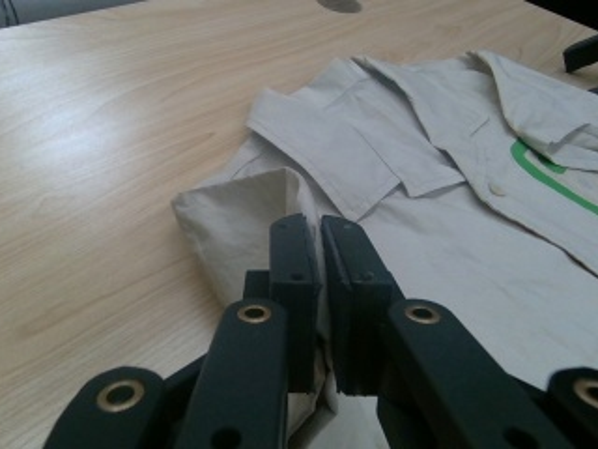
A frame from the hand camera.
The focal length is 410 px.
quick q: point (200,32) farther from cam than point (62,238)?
Yes.
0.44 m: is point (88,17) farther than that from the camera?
No.
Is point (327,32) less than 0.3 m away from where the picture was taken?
No.
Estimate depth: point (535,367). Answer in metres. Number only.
0.182
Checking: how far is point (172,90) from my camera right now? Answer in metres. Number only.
0.275
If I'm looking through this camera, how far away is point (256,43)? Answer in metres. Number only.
0.340
